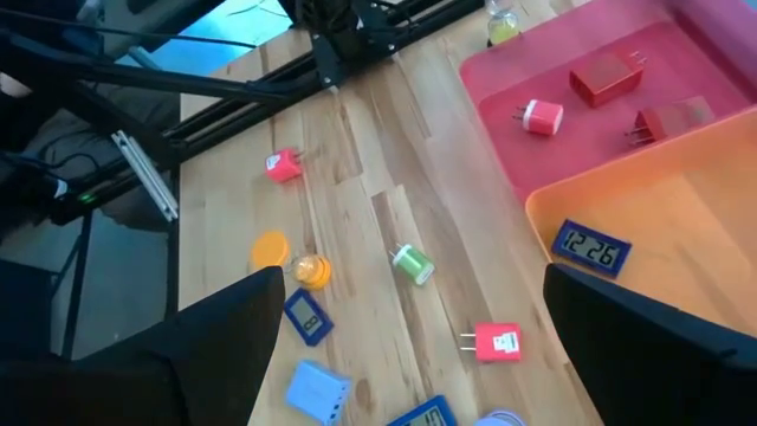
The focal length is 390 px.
Once the picture is rotated 180 degrees, which would have the smaller top-origin y pixel value, the red charger or the blue digital clock?
Answer:
the red charger
Which of the red charger or the green block at 411,263 survives longer if the picture is cropped downward from its top?
Answer:
the red charger
Told to pick the object farther left in the photo, which should the robot choose: the green block at 411,263 or the blue digital clock?
Answer:
the green block
If this photo were printed on thin paper, held up to a light and viewed from the back, on which side would the red charger be: right or left?
Answer:
left
